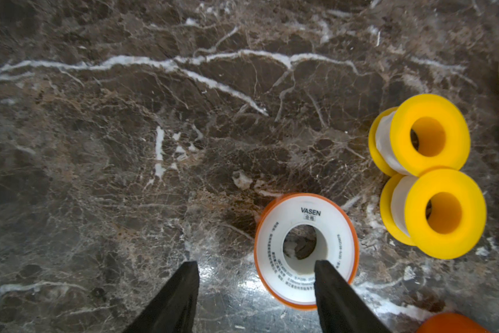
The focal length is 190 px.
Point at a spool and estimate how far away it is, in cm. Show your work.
Location: (286, 275)
Endpoints: (260, 280), (346, 215)
Size in pixels = √((346 - 260)² + (280 - 215)²) = 108 px
True size ≈ 7.2 cm
Depth = focal length · true size / size in pixels = 190 · 7.2 / 108 = 12.7 cm
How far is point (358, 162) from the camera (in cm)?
16.0
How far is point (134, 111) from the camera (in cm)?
16.1
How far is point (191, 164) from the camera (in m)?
0.158
